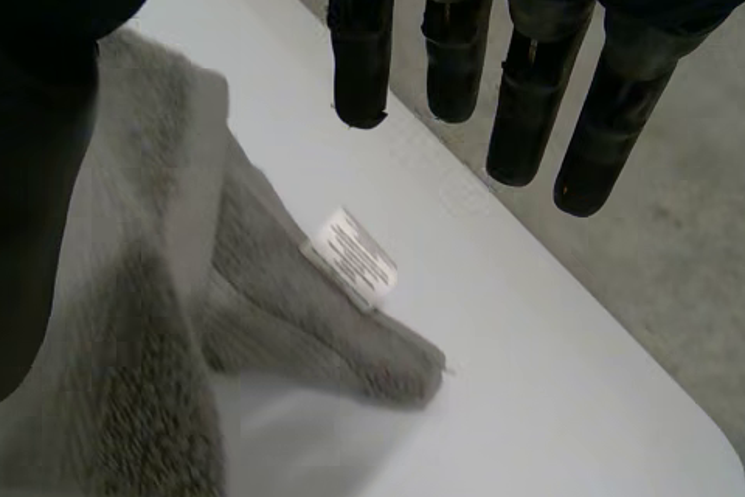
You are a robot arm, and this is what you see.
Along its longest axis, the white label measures 5 cm.
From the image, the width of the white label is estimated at 3 cm.
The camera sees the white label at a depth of 30 cm.
